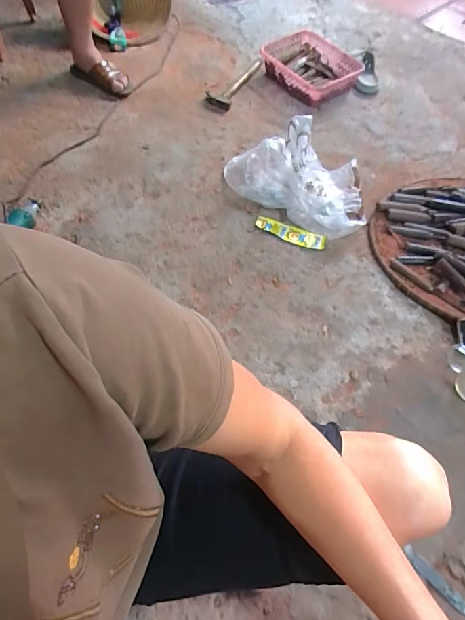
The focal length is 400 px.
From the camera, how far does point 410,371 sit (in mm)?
802

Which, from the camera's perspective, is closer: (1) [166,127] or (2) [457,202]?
(2) [457,202]

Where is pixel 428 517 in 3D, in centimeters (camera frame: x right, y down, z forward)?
(17.6, 18.7, 36.1)

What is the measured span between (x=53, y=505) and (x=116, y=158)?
105.8 centimetres

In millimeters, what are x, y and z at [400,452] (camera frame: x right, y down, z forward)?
(161, 136, 384)

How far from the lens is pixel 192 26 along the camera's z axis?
55.22 inches

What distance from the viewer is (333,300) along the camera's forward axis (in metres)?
0.887

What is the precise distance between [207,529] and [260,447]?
0.539 feet

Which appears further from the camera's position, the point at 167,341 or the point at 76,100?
the point at 76,100

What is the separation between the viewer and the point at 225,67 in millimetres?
1364

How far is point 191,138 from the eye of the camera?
1130 mm

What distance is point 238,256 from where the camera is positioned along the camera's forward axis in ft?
3.085

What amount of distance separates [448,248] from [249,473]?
83.0cm

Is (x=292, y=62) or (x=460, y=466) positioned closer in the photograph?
(x=460, y=466)

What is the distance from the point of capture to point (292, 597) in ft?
1.946

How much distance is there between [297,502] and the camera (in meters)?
0.338

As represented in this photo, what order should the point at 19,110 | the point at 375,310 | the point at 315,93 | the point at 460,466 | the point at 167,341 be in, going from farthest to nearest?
the point at 315,93 → the point at 19,110 → the point at 375,310 → the point at 460,466 → the point at 167,341

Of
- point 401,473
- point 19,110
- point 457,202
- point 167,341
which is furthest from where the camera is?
point 19,110

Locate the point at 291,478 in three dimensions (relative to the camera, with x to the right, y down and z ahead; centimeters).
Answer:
(5.0, 14.1, 33.6)

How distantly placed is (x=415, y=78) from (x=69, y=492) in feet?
5.274

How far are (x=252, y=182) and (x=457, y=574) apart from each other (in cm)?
89.3

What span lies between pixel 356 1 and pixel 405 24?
215 millimetres

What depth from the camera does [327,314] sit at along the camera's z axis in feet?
2.838
